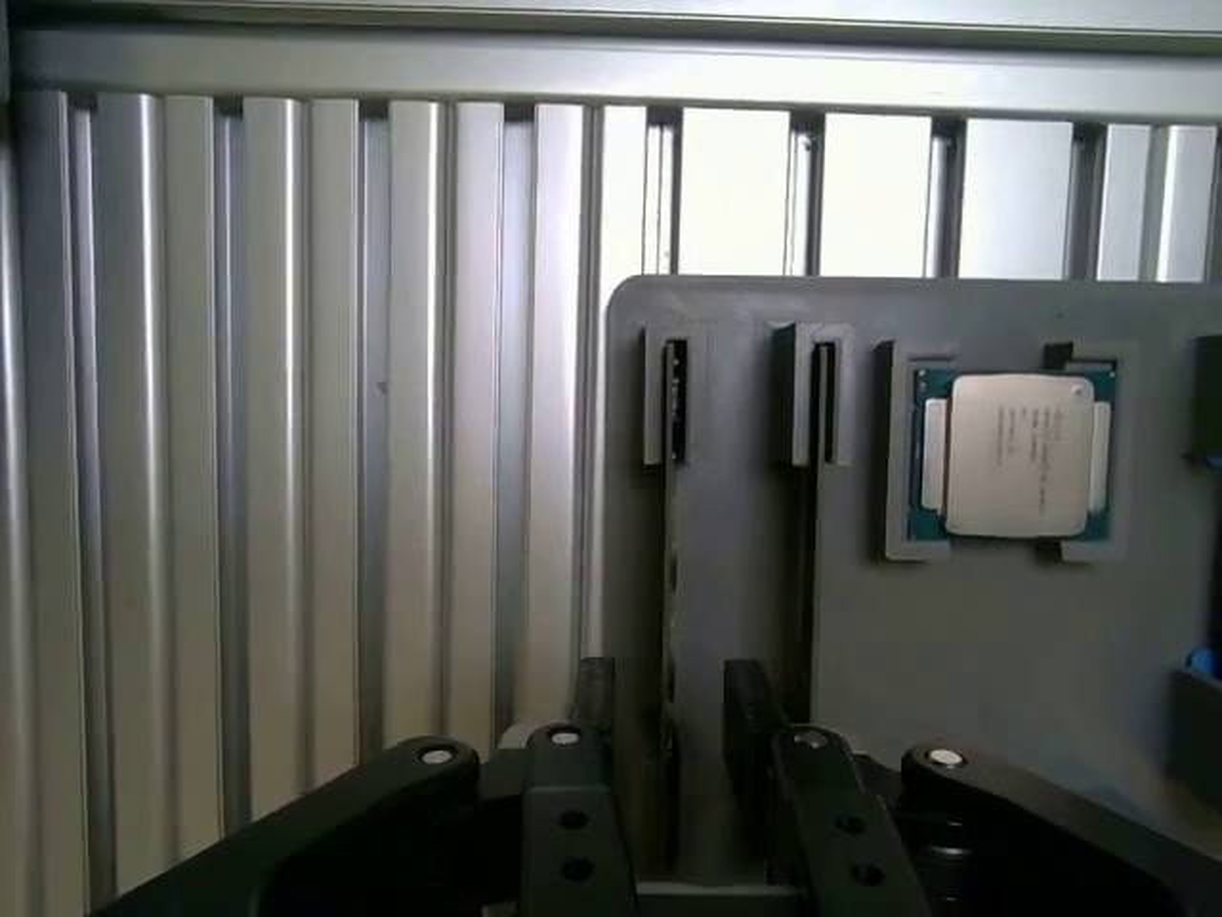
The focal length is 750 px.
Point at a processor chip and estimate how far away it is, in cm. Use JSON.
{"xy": [1020, 428], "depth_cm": 19.1}
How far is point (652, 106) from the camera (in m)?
0.21
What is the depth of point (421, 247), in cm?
20.9
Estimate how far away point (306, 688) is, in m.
0.22
